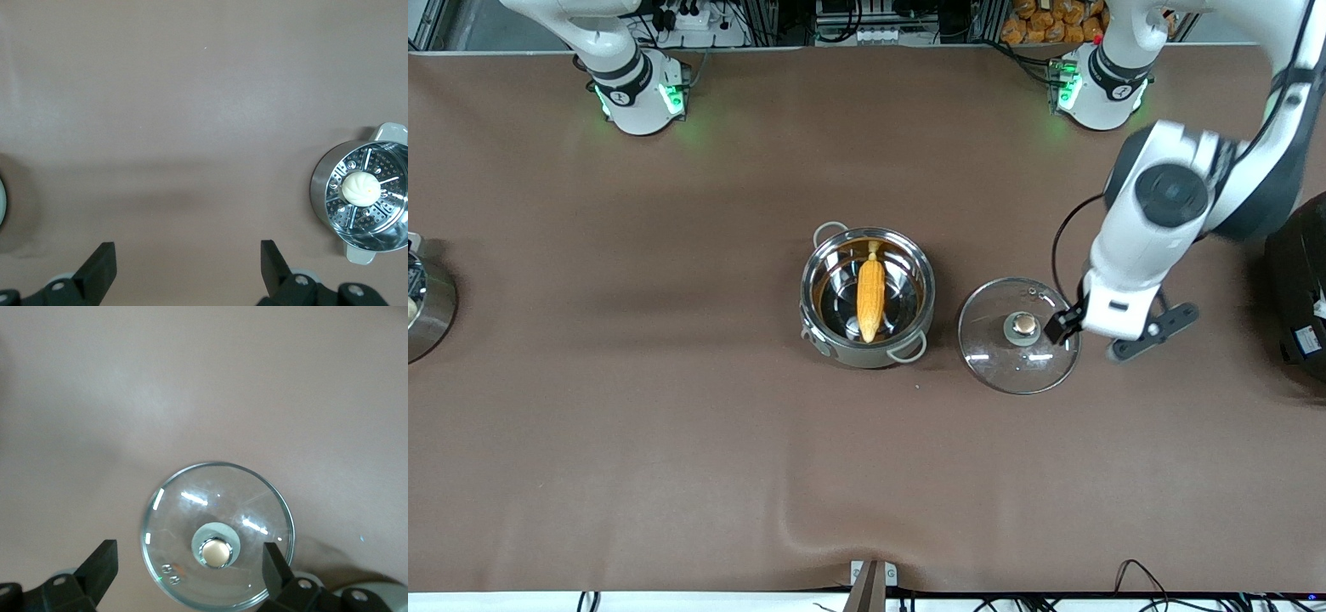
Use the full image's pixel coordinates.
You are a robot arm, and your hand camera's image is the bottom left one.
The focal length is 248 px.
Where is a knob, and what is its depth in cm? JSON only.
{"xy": [216, 553], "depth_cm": 33.2}
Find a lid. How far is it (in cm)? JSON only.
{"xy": [191, 497], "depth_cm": 39.6}
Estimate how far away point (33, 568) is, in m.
0.417
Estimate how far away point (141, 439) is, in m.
0.398
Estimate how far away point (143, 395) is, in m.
0.396
